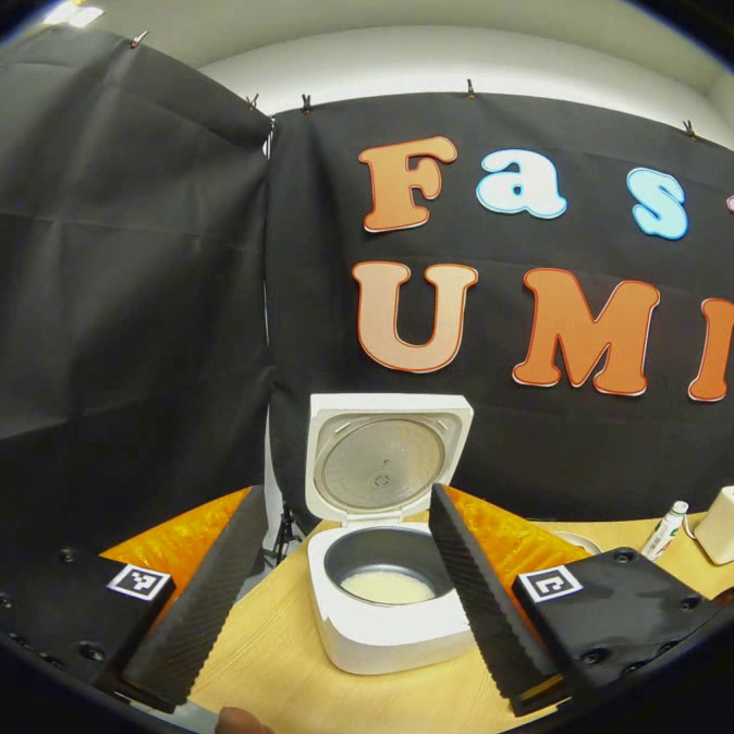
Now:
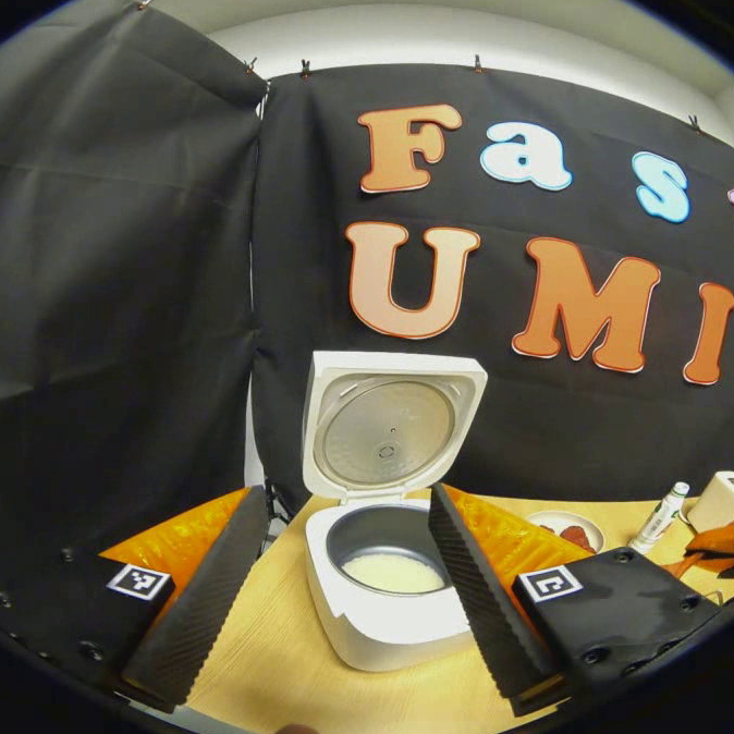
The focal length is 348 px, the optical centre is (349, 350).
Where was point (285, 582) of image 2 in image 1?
[290, 595]
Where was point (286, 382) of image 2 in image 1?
[302, 413]
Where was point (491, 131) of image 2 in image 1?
[486, 161]
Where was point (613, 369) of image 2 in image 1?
[615, 393]
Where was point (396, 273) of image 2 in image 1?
[401, 311]
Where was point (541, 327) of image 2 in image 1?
[541, 356]
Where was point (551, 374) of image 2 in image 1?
[553, 401]
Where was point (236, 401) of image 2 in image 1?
[255, 430]
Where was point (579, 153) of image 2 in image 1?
[574, 176]
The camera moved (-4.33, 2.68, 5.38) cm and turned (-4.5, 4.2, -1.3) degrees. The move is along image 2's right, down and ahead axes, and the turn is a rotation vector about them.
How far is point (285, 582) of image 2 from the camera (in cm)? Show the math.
In image 1: (290, 595)
Lens distortion: too large to triangulate
Depth ~ 42.2 cm
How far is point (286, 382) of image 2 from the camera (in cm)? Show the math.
In image 1: (302, 413)
Lens distortion: too large to triangulate
Depth ~ 100.0 cm
